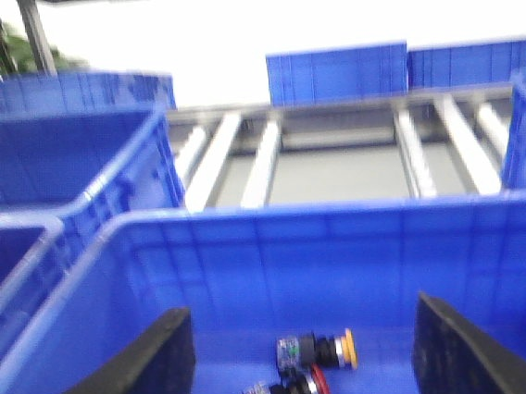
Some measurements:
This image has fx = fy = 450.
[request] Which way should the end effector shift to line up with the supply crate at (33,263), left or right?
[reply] Left, that's it.
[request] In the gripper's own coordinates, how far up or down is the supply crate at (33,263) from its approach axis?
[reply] Shift 0.114 metres down.
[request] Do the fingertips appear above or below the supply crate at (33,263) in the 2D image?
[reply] In the 2D image, the fingertips are below the supply crate at (33,263).
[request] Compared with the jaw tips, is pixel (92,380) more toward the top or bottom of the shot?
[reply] Pixel (92,380) is nearer the bottom of the shot than the jaw tips.
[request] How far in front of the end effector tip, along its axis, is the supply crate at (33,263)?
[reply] Around 0.265 metres to go.
